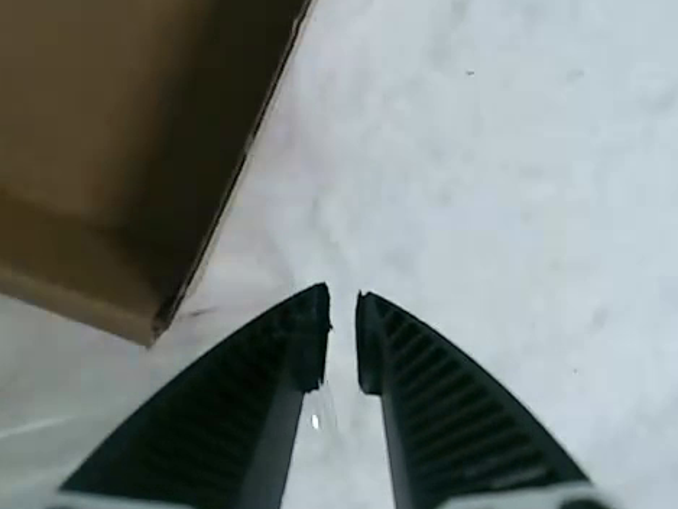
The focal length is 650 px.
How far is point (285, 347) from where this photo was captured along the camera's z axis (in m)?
0.120

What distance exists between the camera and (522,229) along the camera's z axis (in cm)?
18.0

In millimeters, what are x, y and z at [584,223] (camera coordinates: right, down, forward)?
(70, -9, 181)

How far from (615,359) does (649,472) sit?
35 millimetres

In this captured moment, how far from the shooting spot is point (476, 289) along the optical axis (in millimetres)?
181

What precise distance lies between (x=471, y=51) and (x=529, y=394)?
0.098 m

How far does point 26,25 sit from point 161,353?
0.294 ft

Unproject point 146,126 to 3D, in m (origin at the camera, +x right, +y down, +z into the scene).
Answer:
(-0.050, -0.033, 0.170)

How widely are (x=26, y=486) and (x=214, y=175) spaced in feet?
0.305

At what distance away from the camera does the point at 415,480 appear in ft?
0.303

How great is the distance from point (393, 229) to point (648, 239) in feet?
0.242

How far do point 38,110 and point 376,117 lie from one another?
86mm

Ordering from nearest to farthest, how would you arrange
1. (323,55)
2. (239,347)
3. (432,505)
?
(432,505)
(239,347)
(323,55)

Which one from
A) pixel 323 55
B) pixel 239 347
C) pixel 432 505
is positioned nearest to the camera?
pixel 432 505

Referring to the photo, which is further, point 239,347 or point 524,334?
point 524,334

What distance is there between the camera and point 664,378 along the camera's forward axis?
186mm

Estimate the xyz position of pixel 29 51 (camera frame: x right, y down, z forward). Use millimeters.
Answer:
(-77, -51, 167)

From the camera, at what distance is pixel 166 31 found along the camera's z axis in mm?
169

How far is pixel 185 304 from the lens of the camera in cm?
17.4

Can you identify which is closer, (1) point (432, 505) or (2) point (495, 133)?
(1) point (432, 505)

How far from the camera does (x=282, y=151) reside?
174mm

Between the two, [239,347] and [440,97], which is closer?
[239,347]

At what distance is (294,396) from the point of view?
123 millimetres
